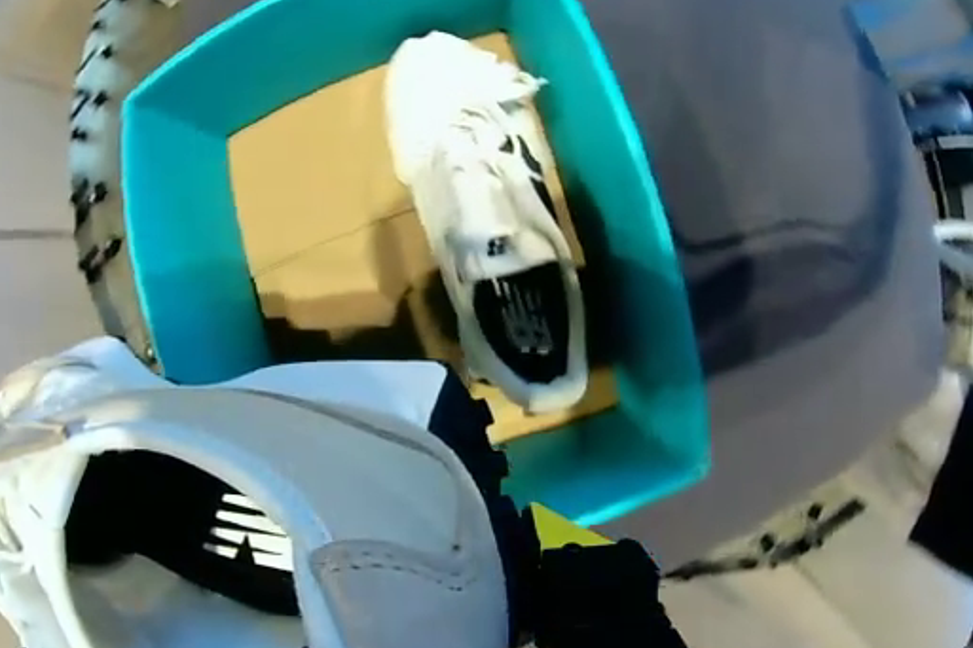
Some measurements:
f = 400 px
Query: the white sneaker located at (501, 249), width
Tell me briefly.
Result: I'd put it at 7.2 cm.
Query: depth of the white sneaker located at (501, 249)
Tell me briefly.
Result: The camera is 21.0 cm from the white sneaker located at (501, 249).
